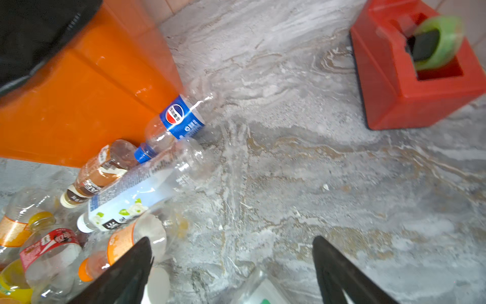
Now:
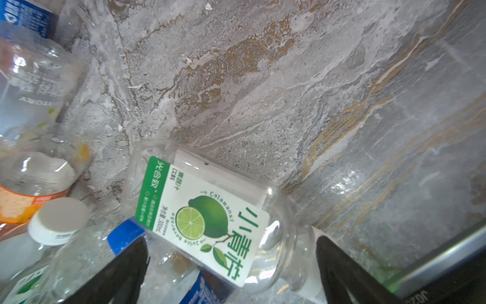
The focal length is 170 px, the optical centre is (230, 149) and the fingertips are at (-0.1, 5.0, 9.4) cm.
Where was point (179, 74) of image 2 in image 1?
[286, 219]
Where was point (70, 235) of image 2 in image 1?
out of view
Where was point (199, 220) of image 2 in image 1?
out of view
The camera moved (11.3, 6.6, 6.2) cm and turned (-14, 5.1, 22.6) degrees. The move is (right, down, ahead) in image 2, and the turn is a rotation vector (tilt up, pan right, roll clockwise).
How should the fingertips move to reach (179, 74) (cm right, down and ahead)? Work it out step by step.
Match in image 1: (286, 219)
Lens distortion: small
Corrected for the turn = (286, 219) rotated by (14, -5.1, -22.6) degrees = (281, 152)
Disparity in x = 281 - 179 = 102 px
Pixels from centre = 281 - 230 = 51 px
Depth = (focal length · move right - pixels from centre · move ahead) / disparity = (170 · 11.3 - 51 · 6.2) / 102 = (1921 - 316.2) / 102 = 1604.8 / 102 = 15.7 cm
Right of the camera ≈ -4.7 cm
Down from the camera ≈ -6.5 cm
From the fingertips = (right, down, depth) - fingertips = (-4.7, -6.5, 15.7) - (-0.1, 5.0, 9.4) = (-4.6, -11.5, 6.3) cm
Between the fingers? no
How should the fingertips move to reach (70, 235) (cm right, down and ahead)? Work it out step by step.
Match in image 1: out of view, so can't triangulate
Estimated depth ≈ 15.8 cm
Right of the camera ≈ -14.9 cm
Down from the camera ≈ 7.6 cm
From the fingertips = (right, down, depth) - fingertips = (-14.9, 7.6, 15.8) - (-0.1, 5.0, 9.4) = (-14.8, 2.6, 6.4) cm
Between the fingers? no
